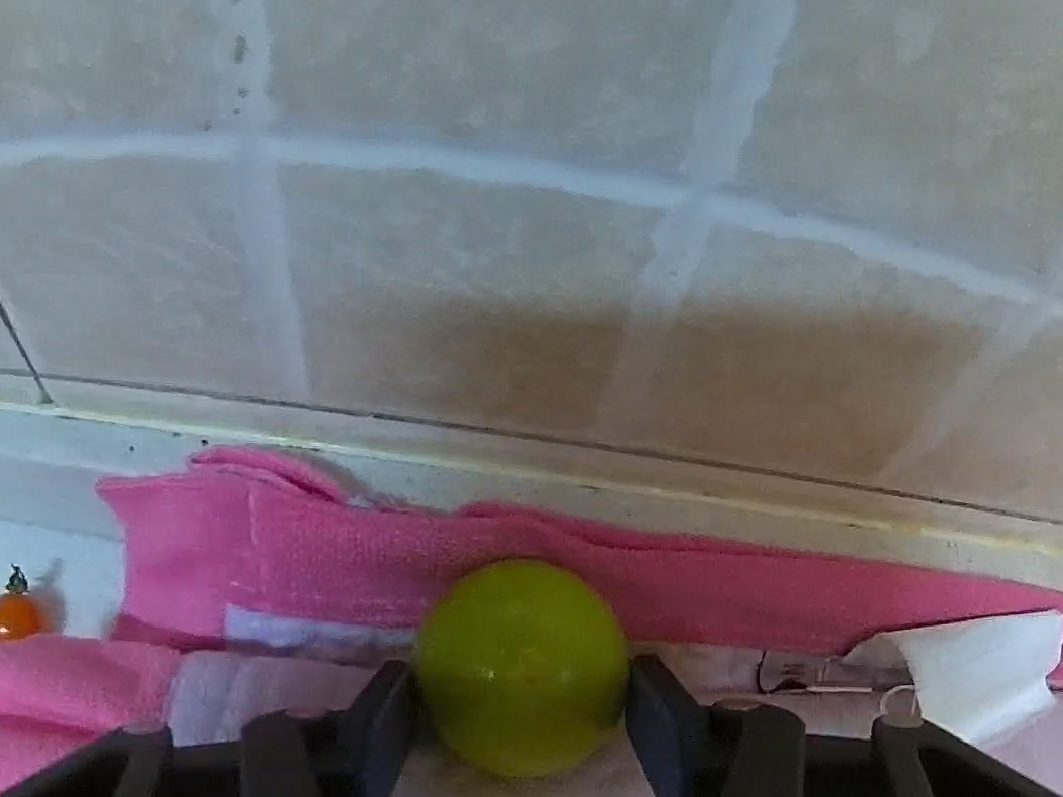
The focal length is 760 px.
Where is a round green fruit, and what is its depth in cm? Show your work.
Pixel: (523, 653)
Endpoints: (479, 570), (568, 767)
Apparent size = √((568 - 479)² + (767 - 570)²) = 216 px
True size ≈ 4.3 cm
Distance = focal length · true size / apparent size = 760 · 4.3 / 216 = 15.1 cm
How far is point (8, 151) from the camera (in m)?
0.12
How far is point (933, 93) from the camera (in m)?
0.10
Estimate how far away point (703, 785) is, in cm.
10.7
